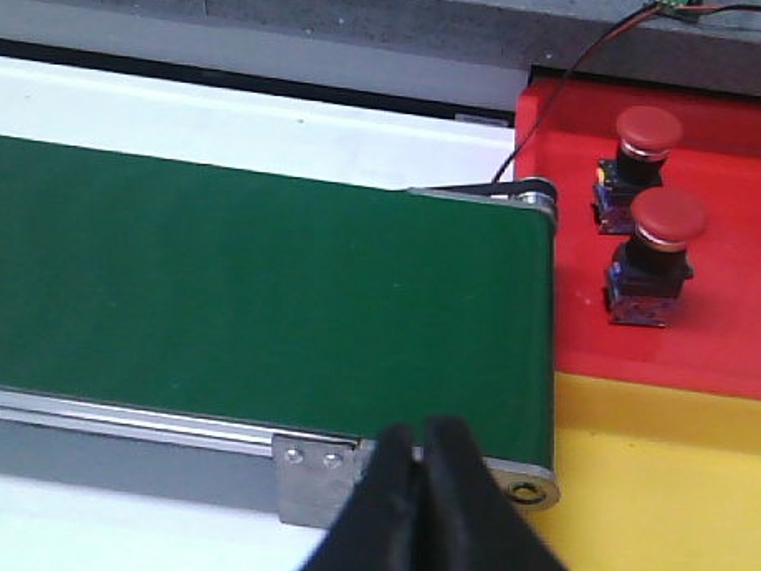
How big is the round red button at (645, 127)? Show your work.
Real span ≈ 3.7 cm
Endpoints: (616, 124), (682, 132)
Apparent span = √((682 - 616)² + (132 - 124)²) = 66 px
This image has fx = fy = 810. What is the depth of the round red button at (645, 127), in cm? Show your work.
Depth = focal length × real span / apparent span = 810 × 3.7 / 66 = 45.4 cm
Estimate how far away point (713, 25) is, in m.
0.512
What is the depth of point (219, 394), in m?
0.329
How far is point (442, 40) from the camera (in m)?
0.535
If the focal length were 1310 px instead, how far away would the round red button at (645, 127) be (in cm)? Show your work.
Depth = focal length × real span / apparent span = 1310 × 3.7 / 66 = 73.4 cm
